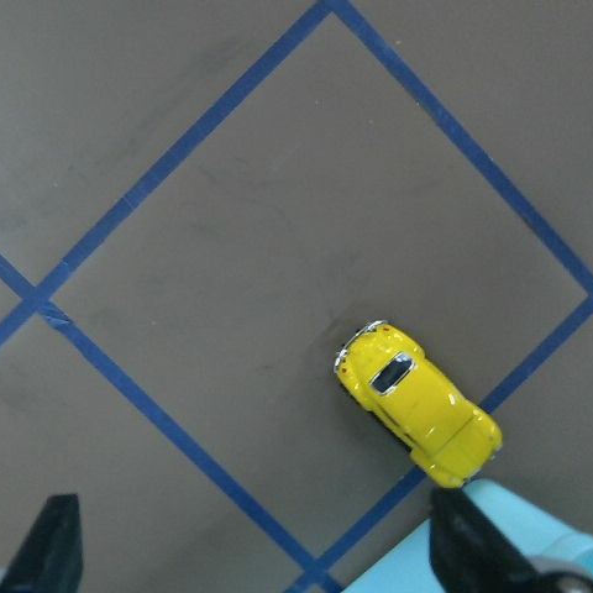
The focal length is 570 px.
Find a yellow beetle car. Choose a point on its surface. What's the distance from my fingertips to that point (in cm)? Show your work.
Where the fingertips would meet: pixel (252, 507), depth ~ 16.0 cm
Yellow beetle car: pixel (451, 437), depth ~ 31.4 cm
Forward = object depth - fingertip depth = 31.4 - 16.0 = 15.4 cm
Right of the fingertips ~ 12.0 cm
Down from the fingertips ~ 2.0 cm
Total distance = sqrt(forward**2 + right**2 + down**2) = sqrt(15.4**2 + 12.0**2 + 2.0**2) = 19.6 cm
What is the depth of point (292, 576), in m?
0.353
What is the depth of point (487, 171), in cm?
33.2
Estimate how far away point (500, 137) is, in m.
0.330
